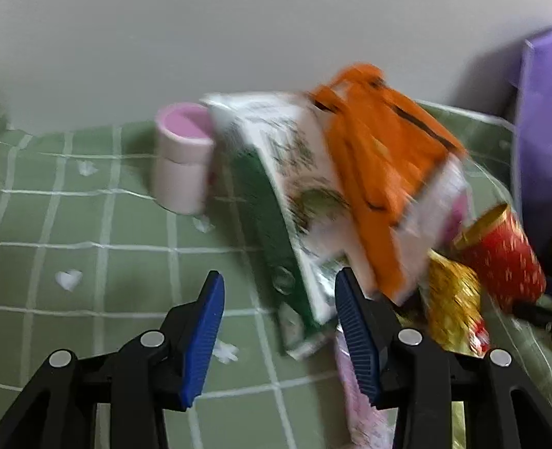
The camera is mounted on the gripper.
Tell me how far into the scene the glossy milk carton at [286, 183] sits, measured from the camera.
194 millimeters

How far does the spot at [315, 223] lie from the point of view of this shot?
195 millimeters

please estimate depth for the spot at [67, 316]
161 millimeters

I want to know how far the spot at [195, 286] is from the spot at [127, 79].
183 millimeters

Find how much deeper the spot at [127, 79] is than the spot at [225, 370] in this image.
57 millimeters

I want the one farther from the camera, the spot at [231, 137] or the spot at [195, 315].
the spot at [231, 137]

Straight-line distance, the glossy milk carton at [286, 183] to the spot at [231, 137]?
45 millimeters

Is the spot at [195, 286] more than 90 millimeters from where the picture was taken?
yes

